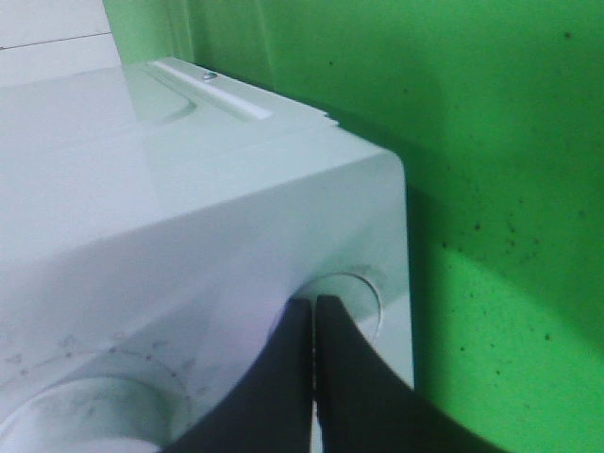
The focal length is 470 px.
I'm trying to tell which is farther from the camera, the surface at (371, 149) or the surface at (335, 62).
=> The surface at (335, 62).
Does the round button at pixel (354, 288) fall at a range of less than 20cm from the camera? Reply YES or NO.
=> YES.
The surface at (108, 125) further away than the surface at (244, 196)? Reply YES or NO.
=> YES.
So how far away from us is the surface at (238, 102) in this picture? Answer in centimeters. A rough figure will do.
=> About 19cm from the camera.
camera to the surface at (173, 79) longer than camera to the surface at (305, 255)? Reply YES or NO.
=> YES.
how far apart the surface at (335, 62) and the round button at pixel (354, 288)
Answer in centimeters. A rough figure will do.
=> Straight line: 9cm.
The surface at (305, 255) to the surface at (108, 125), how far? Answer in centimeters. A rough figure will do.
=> They're about 10cm apart.
